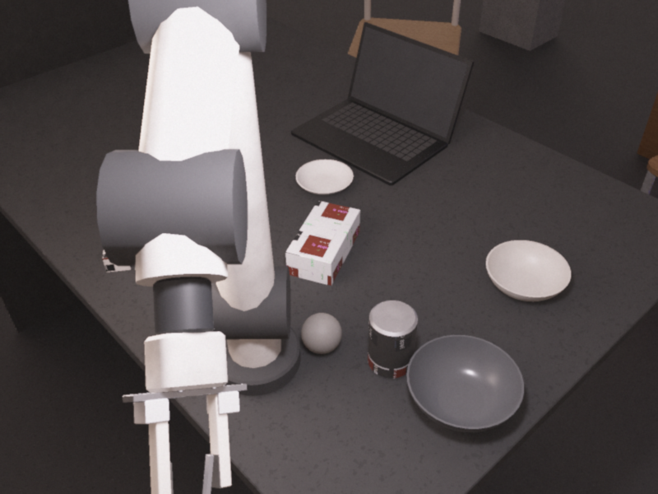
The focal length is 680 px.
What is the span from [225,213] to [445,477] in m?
0.566

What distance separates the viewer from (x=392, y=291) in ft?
4.037

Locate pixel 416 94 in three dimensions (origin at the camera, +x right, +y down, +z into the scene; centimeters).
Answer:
(20.5, -35.8, 159.2)

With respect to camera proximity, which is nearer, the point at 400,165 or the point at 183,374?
the point at 183,374

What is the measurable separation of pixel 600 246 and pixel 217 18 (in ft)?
3.103

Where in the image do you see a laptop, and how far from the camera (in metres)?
(392, 106), 1.644 metres

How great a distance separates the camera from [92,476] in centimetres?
186.1

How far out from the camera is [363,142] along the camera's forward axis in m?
1.574

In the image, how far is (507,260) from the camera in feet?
4.150

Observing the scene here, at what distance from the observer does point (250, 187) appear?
0.821 meters

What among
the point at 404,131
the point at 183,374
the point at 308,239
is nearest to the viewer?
the point at 183,374

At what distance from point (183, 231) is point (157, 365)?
0.391 feet

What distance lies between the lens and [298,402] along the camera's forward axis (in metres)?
1.053

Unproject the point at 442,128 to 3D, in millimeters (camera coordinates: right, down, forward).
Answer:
(261, -275, 1568)

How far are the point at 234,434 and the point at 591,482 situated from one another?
4.025 feet

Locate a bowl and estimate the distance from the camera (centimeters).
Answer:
(465, 383), 107.1 centimeters

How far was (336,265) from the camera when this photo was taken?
49.05 inches

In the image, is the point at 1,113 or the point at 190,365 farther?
the point at 1,113

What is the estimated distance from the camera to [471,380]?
1.073m
